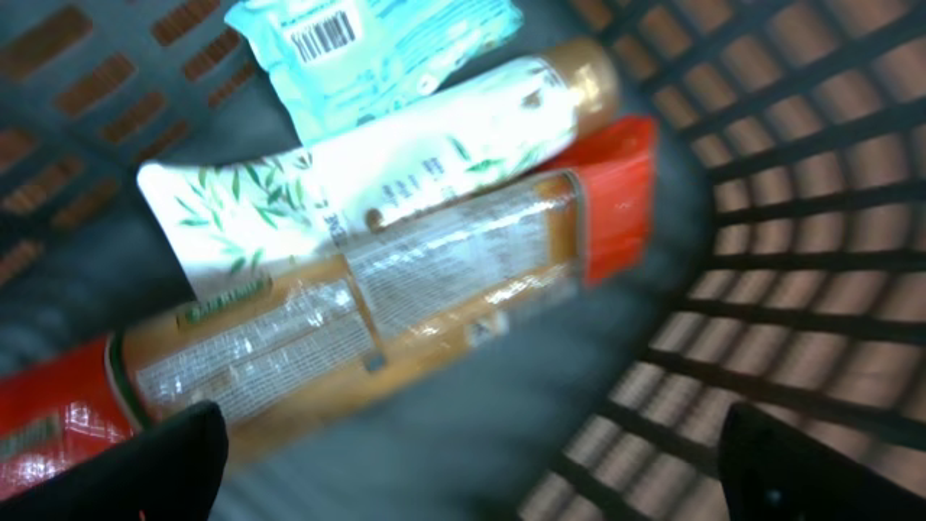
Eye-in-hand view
**Someone directly in front of the camera, looking back at it, wants to face the basket at pixel (767, 311). Should they turn left or right?**
left

**Would nudging the teal packet at pixel (355, 57) a little to the right in the camera's view make the gap between the teal packet at pixel (355, 57) and the gripper smaller or larger?**
smaller

